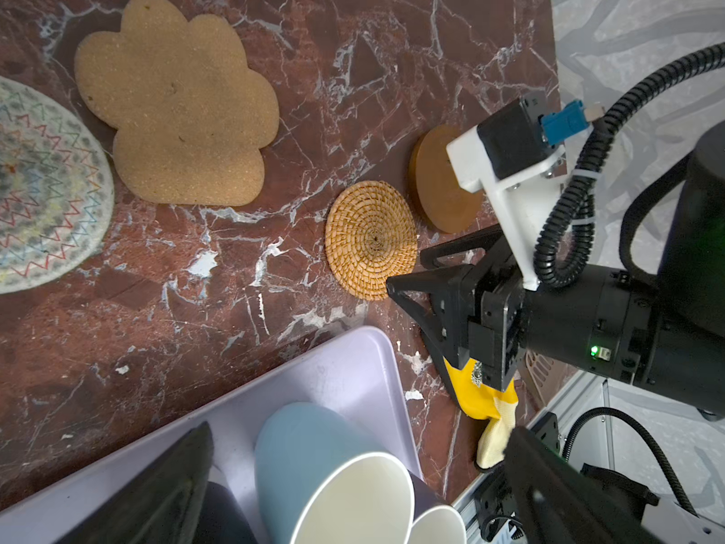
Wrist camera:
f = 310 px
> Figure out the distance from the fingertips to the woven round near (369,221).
21.6 centimetres.
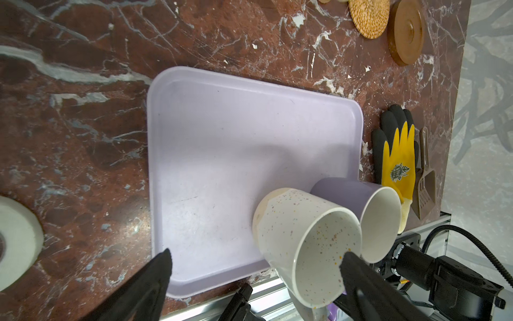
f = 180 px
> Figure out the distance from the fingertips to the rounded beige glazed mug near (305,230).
8.1 centimetres.
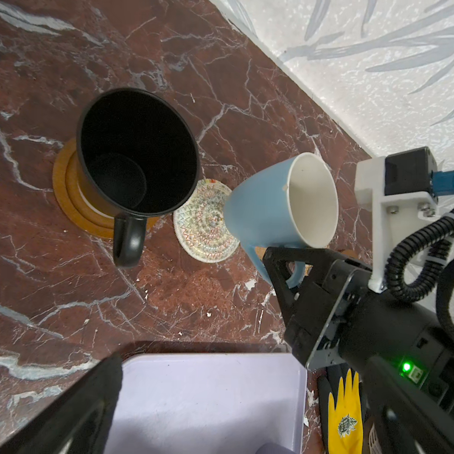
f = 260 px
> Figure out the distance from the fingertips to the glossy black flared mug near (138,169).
23.8 centimetres.
